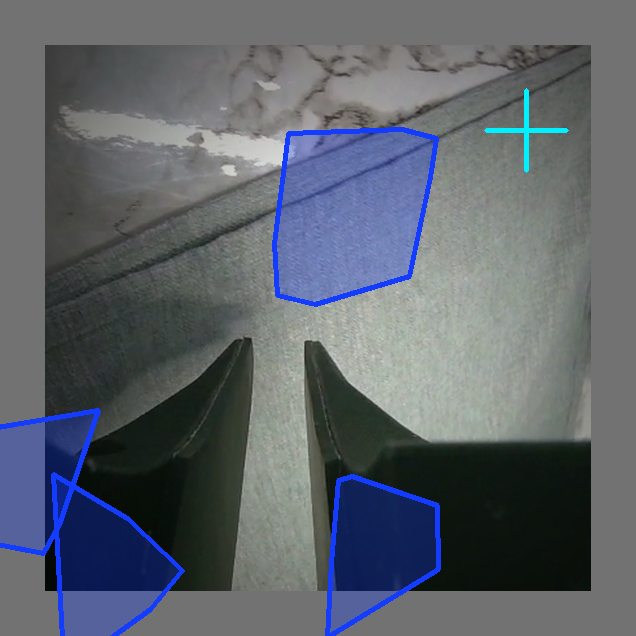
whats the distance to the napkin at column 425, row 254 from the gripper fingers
0.085 m
